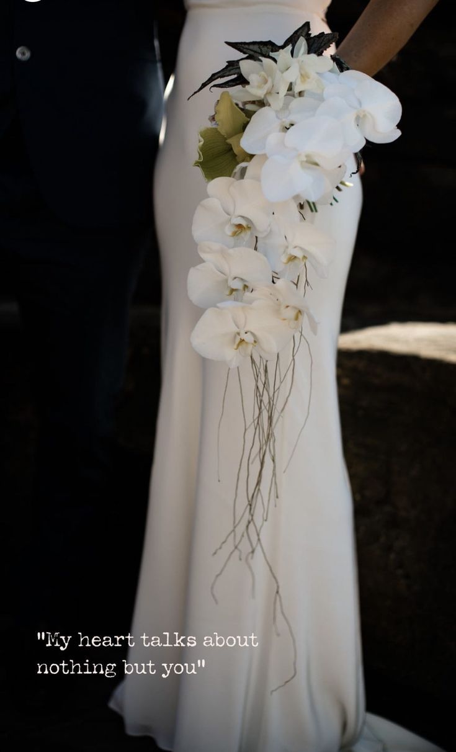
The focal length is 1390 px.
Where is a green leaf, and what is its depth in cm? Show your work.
Pixel: (221, 74)
Edges: (188, 98), (241, 59)
Size in the image = sqrt((241 - 188)^2 + (98 - 59)^2) = 66 px
Physical size: about 8.7 cm
Depth = focal length * physical size / size in the image = 1390 * 8.7 / 66 = 183.2 cm
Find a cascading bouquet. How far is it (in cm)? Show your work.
Pixel: (273, 226)
Edges: (291, 677), (300, 27)
Size in the image = sqrt((300 - 291)^2 + (677 - 27)^2) = 650 px
Physical size: about 83.7 cm
Depth = focal length * physical size / size in the image = 1390 * 83.7 / 650 = 179.0 cm
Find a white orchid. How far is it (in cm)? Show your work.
Pixel: (239, 332)
Edges: (190, 335), (292, 330)
Size in the image = sqrt((292 - 190)^2 + (335 - 330)^2) = 102 px
Physical size: about 13.2 cm
Depth = focal length * physical size / size in the image = 1390 * 13.2 / 102 = 179.9 cm
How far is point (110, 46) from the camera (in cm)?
226.5
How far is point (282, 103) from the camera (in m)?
1.746
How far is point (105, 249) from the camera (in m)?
2.349
